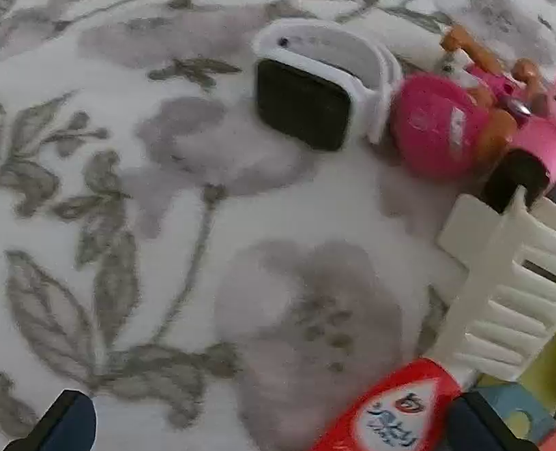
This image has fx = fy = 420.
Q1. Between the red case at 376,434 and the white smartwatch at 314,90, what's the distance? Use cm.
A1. 10.6 centimetres.

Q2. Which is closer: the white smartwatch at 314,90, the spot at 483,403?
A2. The spot at 483,403.

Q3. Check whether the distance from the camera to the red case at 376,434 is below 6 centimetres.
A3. No.

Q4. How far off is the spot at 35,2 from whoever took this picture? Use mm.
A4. 186 millimetres.

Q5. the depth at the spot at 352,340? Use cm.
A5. 13.1 centimetres.

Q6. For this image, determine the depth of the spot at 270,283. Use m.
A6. 0.136 metres.

